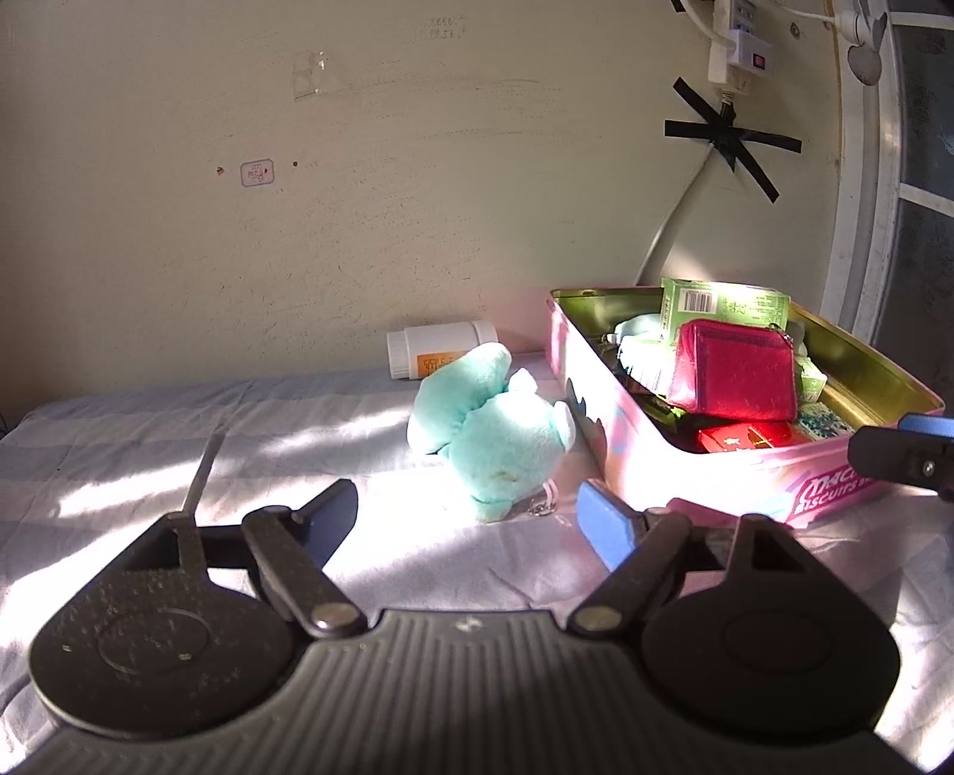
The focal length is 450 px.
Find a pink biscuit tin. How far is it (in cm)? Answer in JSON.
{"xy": [803, 483], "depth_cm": 19.6}
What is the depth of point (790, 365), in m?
0.27
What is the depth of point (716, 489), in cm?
19.2
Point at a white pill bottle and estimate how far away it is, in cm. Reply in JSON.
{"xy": [418, 351], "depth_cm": 40.8}
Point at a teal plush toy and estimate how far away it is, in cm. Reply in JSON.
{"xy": [501, 437], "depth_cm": 24.7}
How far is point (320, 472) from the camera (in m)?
0.30
